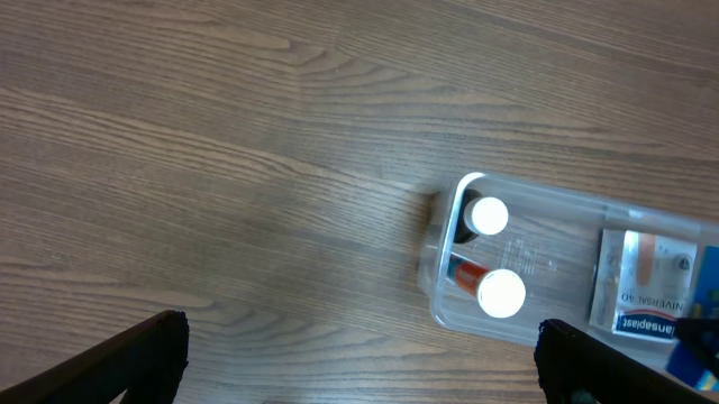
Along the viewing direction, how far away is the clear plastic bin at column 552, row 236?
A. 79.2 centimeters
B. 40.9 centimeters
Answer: B
